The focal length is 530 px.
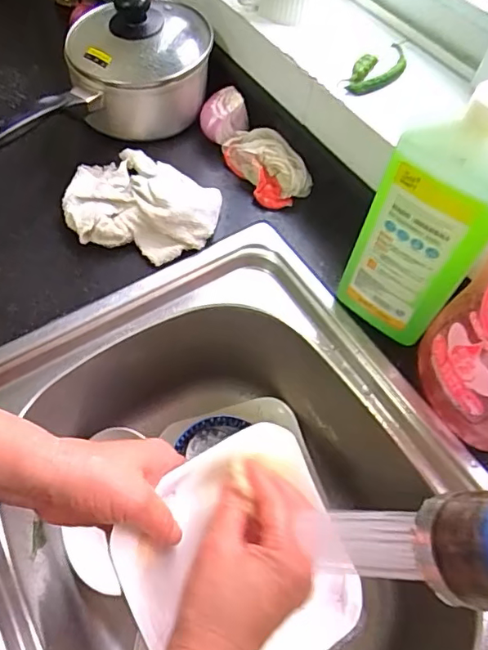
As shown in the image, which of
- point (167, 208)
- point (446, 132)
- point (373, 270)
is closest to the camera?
point (446, 132)

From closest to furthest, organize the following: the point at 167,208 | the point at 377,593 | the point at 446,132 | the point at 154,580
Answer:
1. the point at 446,132
2. the point at 154,580
3. the point at 167,208
4. the point at 377,593

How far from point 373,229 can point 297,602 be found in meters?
0.264

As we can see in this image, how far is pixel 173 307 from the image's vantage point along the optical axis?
20.37 inches

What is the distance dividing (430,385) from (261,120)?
0.330 metres

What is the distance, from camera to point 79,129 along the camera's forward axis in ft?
1.918

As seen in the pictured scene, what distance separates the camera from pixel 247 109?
0.581 metres

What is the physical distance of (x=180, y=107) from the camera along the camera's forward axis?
1.891 ft

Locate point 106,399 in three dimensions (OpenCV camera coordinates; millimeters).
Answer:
(-163, 86, 625)

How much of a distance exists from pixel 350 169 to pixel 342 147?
0.078ft

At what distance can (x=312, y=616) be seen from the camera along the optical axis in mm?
415

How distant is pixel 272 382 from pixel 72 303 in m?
0.250

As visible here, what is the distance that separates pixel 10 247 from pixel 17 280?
46 millimetres

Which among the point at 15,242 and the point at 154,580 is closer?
the point at 154,580

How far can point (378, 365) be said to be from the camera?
488 millimetres

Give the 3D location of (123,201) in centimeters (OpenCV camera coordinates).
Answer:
(-12.1, -12.4, 51.3)

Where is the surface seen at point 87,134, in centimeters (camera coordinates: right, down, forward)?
(-18.2, -22.2, 58.7)

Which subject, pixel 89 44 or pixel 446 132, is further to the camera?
pixel 89 44

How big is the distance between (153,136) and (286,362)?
11.82 inches

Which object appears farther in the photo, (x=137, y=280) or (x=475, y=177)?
(x=137, y=280)

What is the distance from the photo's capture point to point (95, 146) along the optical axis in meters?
0.590

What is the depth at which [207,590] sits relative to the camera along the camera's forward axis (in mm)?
320

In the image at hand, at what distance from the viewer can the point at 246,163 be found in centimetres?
57.1
